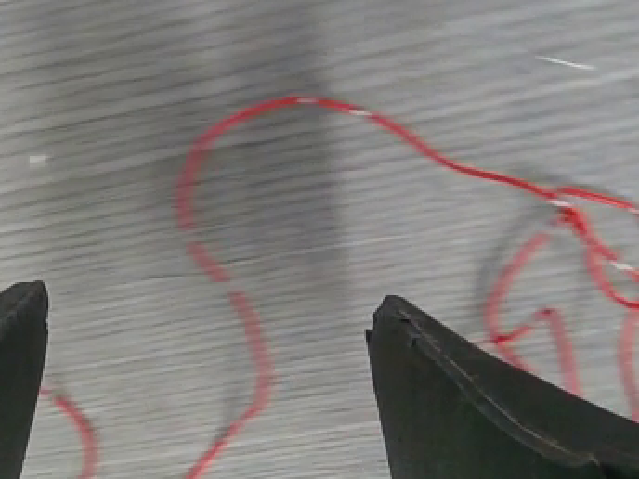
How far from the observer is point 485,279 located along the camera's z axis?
19.7cm

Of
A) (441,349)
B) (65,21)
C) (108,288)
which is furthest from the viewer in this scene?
(108,288)

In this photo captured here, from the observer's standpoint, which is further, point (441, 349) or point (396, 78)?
point (396, 78)

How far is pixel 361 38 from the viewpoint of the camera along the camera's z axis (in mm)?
177

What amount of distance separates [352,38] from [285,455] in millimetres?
116

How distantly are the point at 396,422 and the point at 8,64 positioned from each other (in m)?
0.124

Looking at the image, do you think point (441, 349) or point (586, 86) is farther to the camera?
point (586, 86)

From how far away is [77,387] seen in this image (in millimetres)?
198

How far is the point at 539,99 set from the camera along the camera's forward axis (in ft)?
0.605

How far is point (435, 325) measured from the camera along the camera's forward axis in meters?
0.127

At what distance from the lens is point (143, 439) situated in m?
0.204

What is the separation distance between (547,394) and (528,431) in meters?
0.015

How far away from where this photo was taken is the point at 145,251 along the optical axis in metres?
0.188

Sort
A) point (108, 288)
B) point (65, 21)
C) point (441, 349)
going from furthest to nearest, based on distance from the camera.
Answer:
point (108, 288), point (65, 21), point (441, 349)

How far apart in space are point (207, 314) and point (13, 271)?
54mm

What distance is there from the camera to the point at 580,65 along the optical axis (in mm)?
183

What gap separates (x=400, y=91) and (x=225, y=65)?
0.043 meters

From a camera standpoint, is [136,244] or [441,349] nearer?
[441,349]

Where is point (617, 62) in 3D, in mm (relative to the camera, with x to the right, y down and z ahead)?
(70, -43, 183)

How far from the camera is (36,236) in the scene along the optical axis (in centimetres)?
18.5

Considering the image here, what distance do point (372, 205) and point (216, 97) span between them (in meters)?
0.048

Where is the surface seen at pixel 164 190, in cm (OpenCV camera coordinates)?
(-4.0, -1.3, 18.4)

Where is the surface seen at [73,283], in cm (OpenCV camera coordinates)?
(-6.6, 1.2, 18.9)
